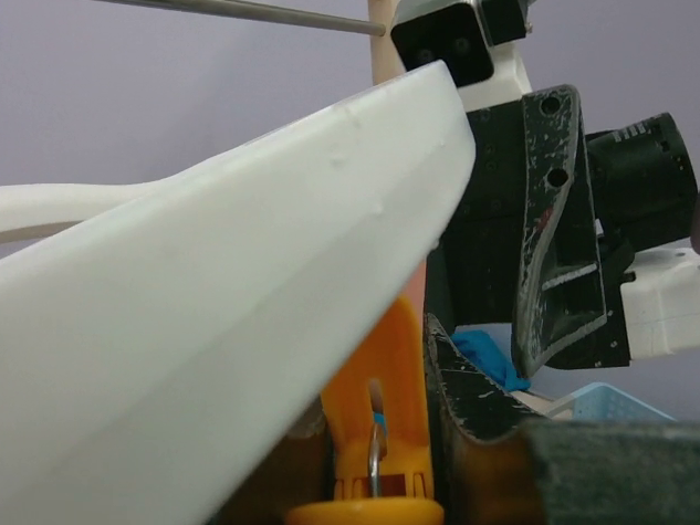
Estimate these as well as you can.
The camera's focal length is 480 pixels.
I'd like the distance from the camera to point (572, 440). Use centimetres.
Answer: 3.6 cm
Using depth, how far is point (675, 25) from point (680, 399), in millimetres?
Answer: 533 mm
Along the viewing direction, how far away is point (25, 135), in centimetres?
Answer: 47.2 cm
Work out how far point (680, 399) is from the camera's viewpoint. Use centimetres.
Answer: 68.6 cm
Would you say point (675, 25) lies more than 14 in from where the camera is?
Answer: Yes
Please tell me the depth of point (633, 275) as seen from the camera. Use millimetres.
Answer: 261 mm
